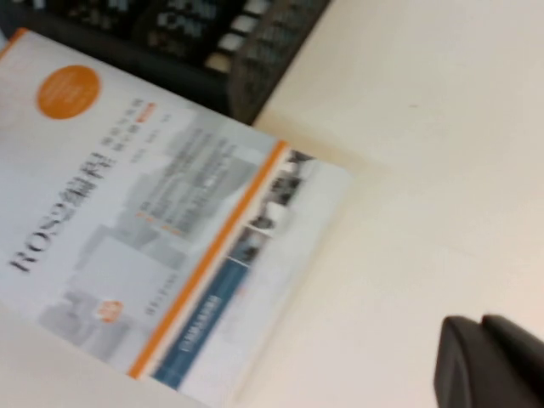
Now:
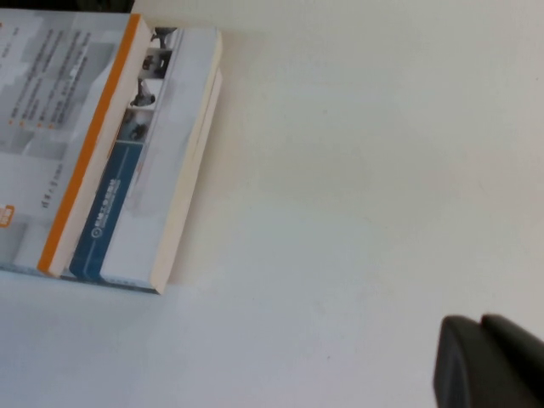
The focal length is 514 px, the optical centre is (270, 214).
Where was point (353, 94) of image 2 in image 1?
[456, 258]
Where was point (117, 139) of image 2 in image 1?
[228, 256]
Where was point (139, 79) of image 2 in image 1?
[264, 200]
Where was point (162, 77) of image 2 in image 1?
[285, 204]
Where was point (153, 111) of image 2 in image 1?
[268, 237]
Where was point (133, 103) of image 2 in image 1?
[251, 222]
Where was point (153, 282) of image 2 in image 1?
out of view
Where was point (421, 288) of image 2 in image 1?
out of view
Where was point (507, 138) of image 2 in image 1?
out of view
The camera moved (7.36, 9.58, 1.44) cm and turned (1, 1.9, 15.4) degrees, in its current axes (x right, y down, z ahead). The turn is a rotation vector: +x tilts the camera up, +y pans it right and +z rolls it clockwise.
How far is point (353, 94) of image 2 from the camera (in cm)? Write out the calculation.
In image 1: (456, 258)
Lens distortion: small
Without the rotation = (456, 258) rotated by (-1, -1.9, -15.4) degrees = (443, 218)
Shift in y = 218 - 94 = 124 px
Pixels from centre = 218 - 214 = 4 px
Depth = (focal length * move down - pixels from centre * move ahead) / shift = (514 * 9.58 - 4 * 1.44) / 124 = (4924.12 - 5.76) / 124 = 4918.36 / 124 = 39.7 cm
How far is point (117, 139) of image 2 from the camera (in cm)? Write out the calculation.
In image 1: (228, 256)
Lens distortion: small
Without the rotation = (228, 256) rotated by (-1, -1.9, -15.4) degrees = (225, 277)
Shift in y = 277 - 139 = 138 px
Pixels from centre = 277 - 214 = 63 px
Depth = (focal length * move down - pixels from centre * move ahead) / shift = (514 * 9.58 - 63 * 1.44) / 138 = (4924.12 - 90.72) / 138 = 4833.4 / 138 = 35.0 cm
